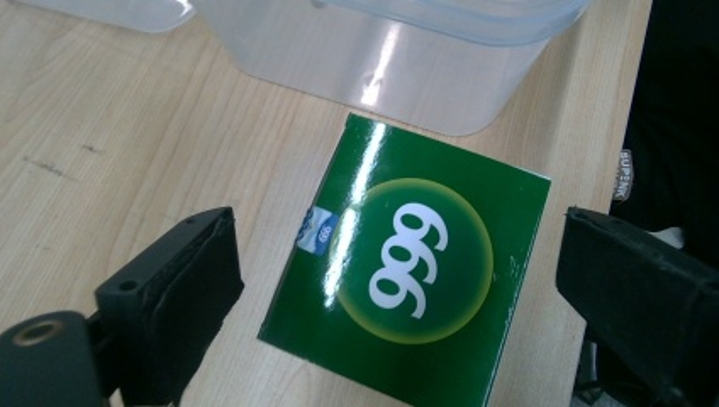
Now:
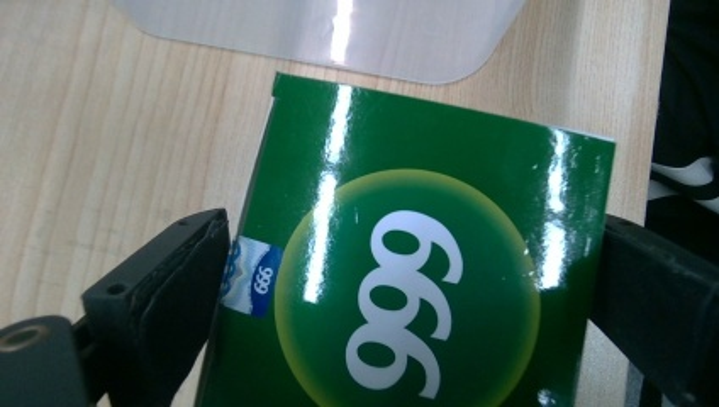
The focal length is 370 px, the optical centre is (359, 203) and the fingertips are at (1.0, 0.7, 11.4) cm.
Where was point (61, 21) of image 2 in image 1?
[184, 56]
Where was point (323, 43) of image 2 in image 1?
[370, 96]
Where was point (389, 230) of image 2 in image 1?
[405, 213]
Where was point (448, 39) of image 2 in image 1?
[463, 104]
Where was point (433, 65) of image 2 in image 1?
[449, 121]
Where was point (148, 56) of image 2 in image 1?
[241, 88]
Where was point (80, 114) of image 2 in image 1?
[185, 123]
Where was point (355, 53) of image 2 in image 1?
[393, 106]
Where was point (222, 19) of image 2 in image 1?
[300, 69]
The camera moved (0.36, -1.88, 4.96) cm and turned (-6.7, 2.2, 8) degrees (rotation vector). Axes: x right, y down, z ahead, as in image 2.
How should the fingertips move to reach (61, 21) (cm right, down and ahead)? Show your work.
Match in image 1: (184, 56)
Lens distortion: small
Corrected for the turn = (184, 56) rotated by (6.7, -2.2, -8) degrees = (133, 29)
Disparity in x = 133 - 61 = 72 px
Pixels from centre = 133 - 359 = -226 px
Depth = (focal length * move right - pixels from centre * move ahead) / disparity = (370 * 0.36 - (-226) * 4.96) / 72 = (133.2 - (-1120.96)) / 72 = 1254.16 / 72 = 17.4 cm
Right of the camera: about -14.2 cm
Down from the camera: about -8.7 cm
From the fingertips = (right, down, depth) - fingertips = (-14.2, -8.7, 17.4) - (1.0, 0.7, 11.4) = (-15.2, -9.4, 6.0) cm
Is that point where the fingertips would close? no
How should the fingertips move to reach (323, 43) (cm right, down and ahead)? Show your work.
Match in image 1: (370, 96)
Lens distortion: small
Corrected for the turn = (370, 96) rotated by (6.7, -2.2, -8) degrees = (337, 48)
Disparity in x = 337 - 323 = 14 px
Pixels from centre = 337 - 359 = -22 px
Depth = (focal length * move right - pixels from centre * move ahead) / disparity = (370 * 0.36 - (-22) * 4.96) / 14 = (133.2 - (-109.12)) / 14 = 242.32 / 14 = 17.3 cm
Right of the camera = (x - centre x) * depth / focal length = (323 - 359) * 17.3 / 370 = -1.7 cm
Down from the camera = (y - centre y) * depth / focal length = (43 - 203) * 17.3 / 370 = -7.5 cm
From the fingertips = (right, down, depth) - fingertips = (-1.7, -7.5, 17.3) - (1.0, 0.7, 11.4) = (-2.7, -8.2, 5.9) cm
Is that point where the fingertips would close? no
